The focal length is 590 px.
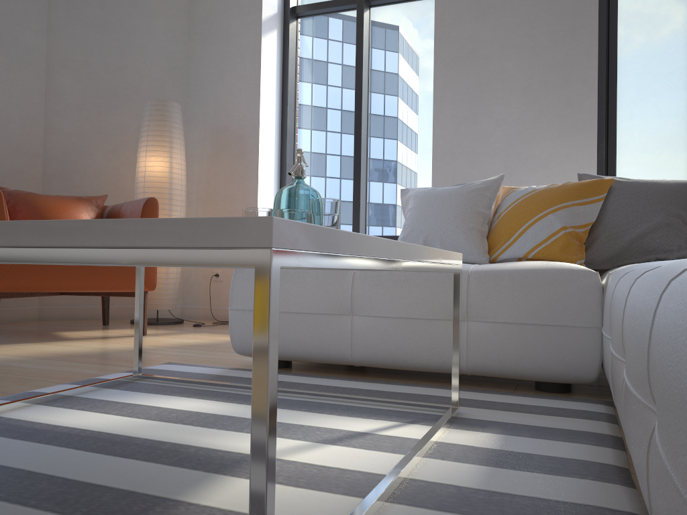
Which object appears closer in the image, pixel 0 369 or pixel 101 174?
pixel 0 369

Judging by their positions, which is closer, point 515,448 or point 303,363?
point 515,448

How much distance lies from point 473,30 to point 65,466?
3569 millimetres

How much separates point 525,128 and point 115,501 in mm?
3356

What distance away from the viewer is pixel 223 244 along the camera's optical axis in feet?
2.06

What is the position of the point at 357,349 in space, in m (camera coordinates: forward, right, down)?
(2.13, 0.05, 0.33)

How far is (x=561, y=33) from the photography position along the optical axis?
3644 mm

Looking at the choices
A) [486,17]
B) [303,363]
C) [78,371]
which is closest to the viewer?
[78,371]

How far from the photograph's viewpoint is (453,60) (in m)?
3.88

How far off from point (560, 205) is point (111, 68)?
3478 mm

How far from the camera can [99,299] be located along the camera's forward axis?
4371mm

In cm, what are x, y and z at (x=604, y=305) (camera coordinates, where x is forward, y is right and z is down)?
(184, 81, 15)

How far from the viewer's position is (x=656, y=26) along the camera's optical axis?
3.88 meters

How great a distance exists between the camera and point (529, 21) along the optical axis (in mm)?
3720

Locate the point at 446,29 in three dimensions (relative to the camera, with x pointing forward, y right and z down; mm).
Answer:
(3907, 676, -1496)

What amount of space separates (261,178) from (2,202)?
1.88m

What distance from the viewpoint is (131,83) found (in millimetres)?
4481

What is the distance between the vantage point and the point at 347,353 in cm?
214

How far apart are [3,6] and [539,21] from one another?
11.4ft

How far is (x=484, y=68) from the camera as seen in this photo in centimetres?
381

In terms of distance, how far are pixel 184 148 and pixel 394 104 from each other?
5.22ft

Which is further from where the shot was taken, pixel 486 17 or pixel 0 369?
pixel 486 17

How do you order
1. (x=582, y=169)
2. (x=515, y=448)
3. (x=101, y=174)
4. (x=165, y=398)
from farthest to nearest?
(x=101, y=174)
(x=582, y=169)
(x=165, y=398)
(x=515, y=448)
